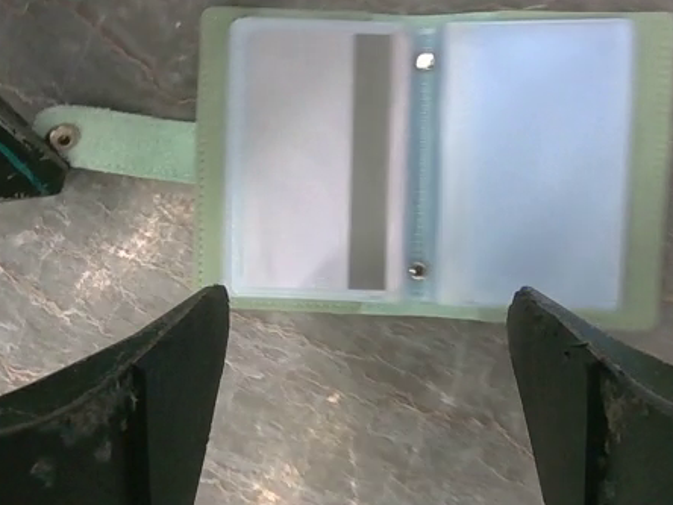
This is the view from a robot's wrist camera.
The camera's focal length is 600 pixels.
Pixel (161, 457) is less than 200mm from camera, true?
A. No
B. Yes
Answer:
B. Yes
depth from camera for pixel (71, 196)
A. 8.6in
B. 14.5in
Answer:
A. 8.6in
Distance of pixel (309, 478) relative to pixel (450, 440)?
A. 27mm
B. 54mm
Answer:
B. 54mm
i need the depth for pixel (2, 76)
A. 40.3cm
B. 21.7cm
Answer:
B. 21.7cm
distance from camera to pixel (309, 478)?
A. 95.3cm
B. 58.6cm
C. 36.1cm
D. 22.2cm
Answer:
D. 22.2cm
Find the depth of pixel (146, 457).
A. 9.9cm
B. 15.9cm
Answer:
A. 9.9cm
